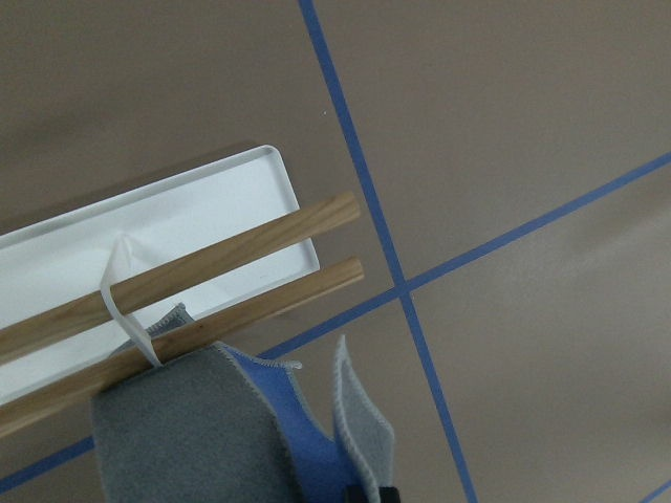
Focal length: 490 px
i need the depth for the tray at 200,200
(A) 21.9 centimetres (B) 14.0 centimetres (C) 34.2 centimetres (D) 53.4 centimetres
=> (C) 34.2 centimetres
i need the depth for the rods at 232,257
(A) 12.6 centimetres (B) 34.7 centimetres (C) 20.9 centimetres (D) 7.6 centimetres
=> (C) 20.9 centimetres
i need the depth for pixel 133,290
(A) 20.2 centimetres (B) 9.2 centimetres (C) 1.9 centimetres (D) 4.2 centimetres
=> (A) 20.2 centimetres
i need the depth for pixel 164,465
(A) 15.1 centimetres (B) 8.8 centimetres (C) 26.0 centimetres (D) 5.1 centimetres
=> (A) 15.1 centimetres
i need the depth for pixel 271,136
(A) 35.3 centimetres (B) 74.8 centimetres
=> (A) 35.3 centimetres
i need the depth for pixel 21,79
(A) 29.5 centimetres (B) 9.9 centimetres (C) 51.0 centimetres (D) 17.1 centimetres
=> (A) 29.5 centimetres
